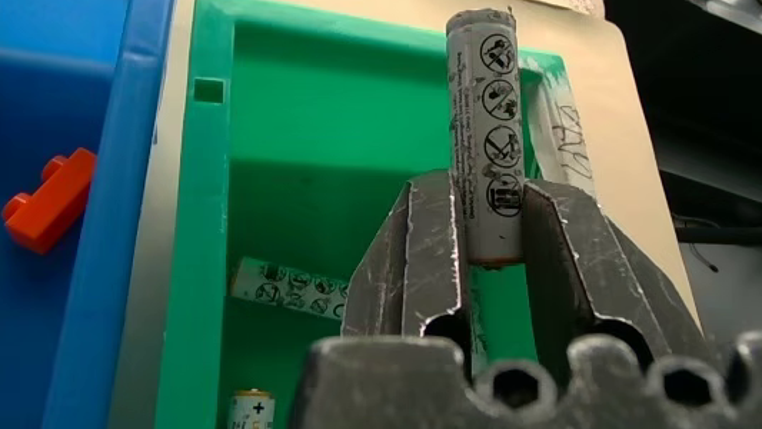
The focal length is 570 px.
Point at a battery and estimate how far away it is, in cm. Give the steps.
Pixel: (482, 132)
Endpoints: (481, 10), (491, 268)
Span in pixels = √((491 − 481)² + (268 − 10)²) = 258 px
Physical span ≈ 4.9 cm
Distance = focal length × physical span / span in pixels = 570 × 4.9 / 258 = 10.8 cm
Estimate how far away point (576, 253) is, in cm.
7.1
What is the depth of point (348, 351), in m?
0.061
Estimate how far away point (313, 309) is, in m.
0.215
